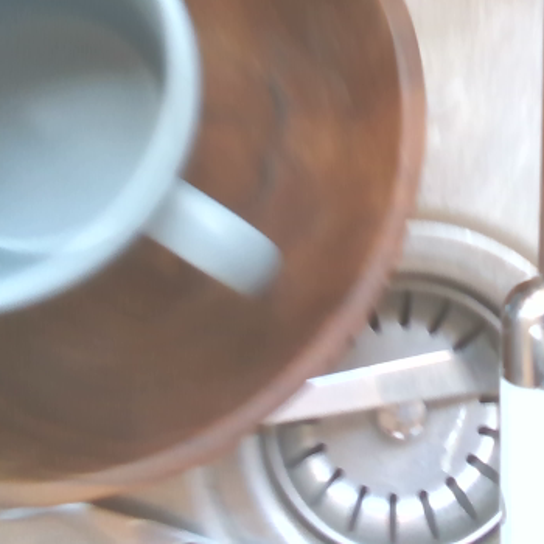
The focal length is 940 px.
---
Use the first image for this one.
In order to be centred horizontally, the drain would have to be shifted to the left.
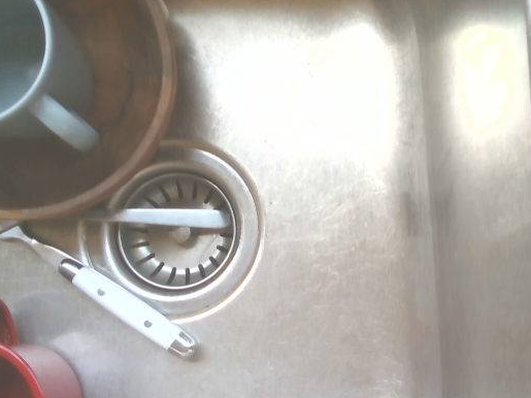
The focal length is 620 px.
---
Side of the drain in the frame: left.
